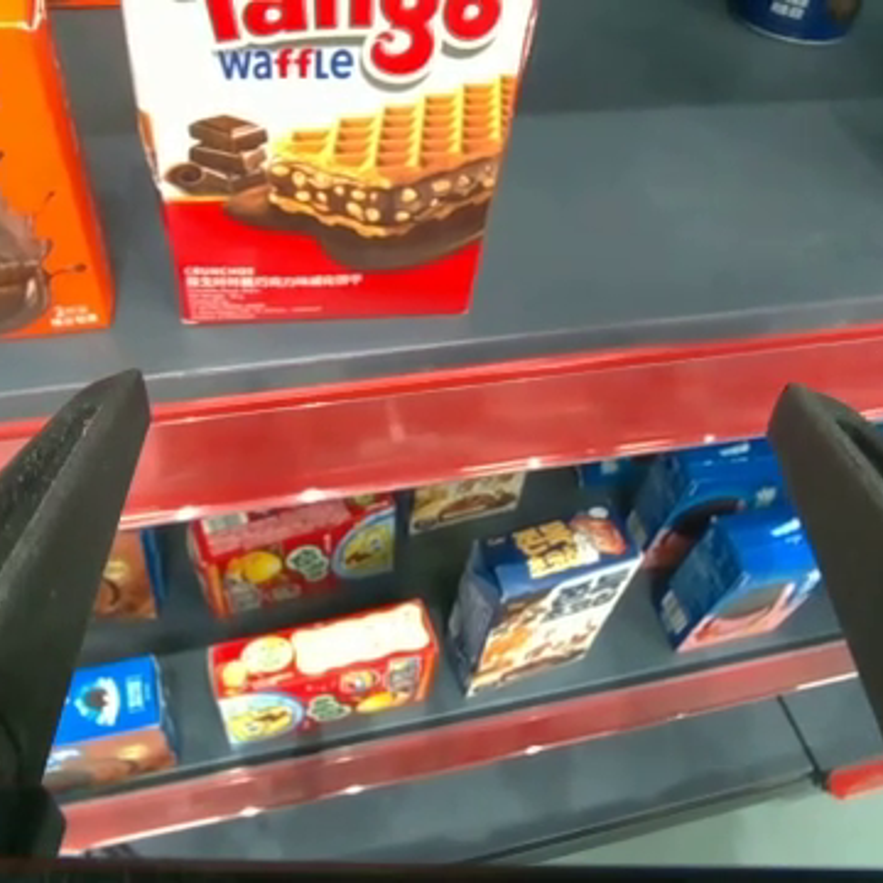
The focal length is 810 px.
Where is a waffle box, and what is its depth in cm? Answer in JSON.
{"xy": [327, 106], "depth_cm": 20.4}
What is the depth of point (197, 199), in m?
0.220
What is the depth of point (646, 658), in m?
0.612
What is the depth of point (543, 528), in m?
0.506
